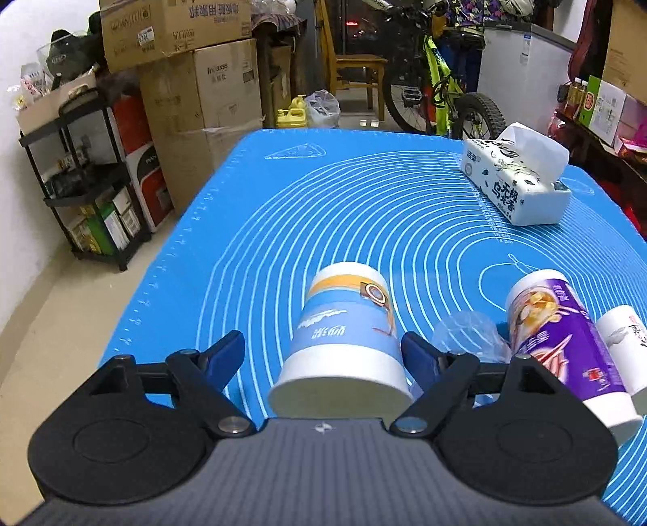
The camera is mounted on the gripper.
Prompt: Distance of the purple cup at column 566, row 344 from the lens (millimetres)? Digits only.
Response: 114

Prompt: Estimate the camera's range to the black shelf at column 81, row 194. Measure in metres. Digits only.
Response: 0.671

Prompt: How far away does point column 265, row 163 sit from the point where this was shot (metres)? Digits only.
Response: 0.386

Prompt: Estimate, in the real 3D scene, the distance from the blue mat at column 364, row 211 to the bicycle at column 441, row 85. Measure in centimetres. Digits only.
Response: 93.6

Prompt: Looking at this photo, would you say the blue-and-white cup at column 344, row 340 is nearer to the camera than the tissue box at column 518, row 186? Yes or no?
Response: Yes

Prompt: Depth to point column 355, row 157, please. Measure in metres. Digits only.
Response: 0.394

